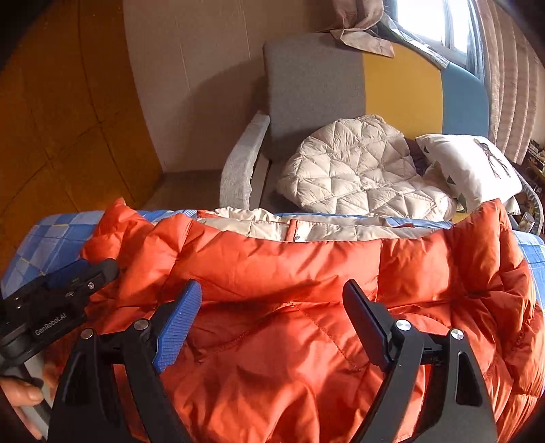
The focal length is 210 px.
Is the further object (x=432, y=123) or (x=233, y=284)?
(x=432, y=123)

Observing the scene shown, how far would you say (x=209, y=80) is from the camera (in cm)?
92.3

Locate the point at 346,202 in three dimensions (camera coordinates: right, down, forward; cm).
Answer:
(16.8, -5.8, 45.8)

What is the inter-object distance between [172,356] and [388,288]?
14.7 cm

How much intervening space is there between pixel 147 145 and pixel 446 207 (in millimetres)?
1626

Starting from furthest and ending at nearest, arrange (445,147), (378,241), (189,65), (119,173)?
(119,173) → (189,65) → (445,147) → (378,241)

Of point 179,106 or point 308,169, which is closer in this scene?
point 308,169

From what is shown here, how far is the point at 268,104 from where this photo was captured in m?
0.705

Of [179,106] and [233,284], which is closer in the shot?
[233,284]

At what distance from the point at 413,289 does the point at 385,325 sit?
0.083 m

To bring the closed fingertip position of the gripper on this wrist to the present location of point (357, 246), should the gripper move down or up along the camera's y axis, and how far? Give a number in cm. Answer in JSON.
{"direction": "up", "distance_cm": 2.3}

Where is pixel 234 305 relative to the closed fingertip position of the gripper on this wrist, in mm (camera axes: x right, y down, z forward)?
(-27, 15, 3)

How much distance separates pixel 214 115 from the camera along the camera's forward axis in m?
1.074

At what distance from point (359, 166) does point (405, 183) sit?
148mm

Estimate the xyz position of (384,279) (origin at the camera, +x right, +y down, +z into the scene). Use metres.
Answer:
(0.085, 0.039, 0.141)

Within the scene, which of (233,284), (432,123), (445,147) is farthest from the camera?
(432,123)

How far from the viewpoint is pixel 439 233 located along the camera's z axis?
142 mm

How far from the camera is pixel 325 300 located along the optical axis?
0.132 m

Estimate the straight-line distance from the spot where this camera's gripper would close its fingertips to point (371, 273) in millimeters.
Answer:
74

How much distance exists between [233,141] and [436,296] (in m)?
1.253

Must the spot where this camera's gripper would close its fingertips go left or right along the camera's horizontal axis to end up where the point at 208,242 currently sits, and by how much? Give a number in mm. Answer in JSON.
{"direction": "left", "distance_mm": 43}

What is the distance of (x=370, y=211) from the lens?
44.9 centimetres

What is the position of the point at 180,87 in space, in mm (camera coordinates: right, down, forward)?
(-544, -828, 960)

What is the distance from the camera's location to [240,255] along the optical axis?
0.428 feet

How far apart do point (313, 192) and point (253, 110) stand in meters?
0.805

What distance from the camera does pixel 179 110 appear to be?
1067mm

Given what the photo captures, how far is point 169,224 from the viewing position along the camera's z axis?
13.8 centimetres
